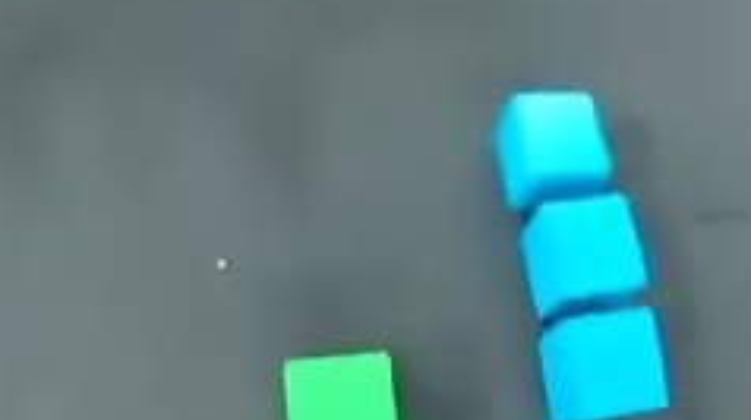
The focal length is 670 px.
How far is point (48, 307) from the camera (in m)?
0.221
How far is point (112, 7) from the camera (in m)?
0.258
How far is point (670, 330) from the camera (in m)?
0.220
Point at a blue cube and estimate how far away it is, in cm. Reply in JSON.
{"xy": [556, 156], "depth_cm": 20.7}
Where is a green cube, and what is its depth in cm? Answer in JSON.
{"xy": [339, 399], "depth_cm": 18.3}
